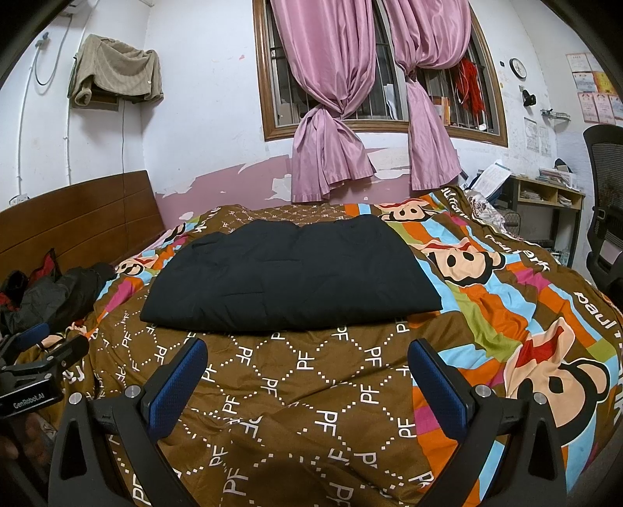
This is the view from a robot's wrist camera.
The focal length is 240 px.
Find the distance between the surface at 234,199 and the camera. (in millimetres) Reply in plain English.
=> Looking through the camera, the surface at 234,199 is about 1427 mm away.
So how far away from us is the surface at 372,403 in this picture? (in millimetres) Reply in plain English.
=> The surface at 372,403 is at a depth of 267 mm.
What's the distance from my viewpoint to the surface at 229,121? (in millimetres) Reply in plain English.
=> The distance from the camera to the surface at 229,121 is 1216 mm.
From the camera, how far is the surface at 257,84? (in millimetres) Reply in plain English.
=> In camera coordinates, the surface at 257,84 has a depth of 1111 mm.
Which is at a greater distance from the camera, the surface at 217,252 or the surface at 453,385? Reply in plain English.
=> Of the two, the surface at 217,252 and the surface at 453,385, the farther is the surface at 217,252.
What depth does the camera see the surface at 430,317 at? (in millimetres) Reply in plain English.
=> The surface at 430,317 sits 363 mm from the camera.
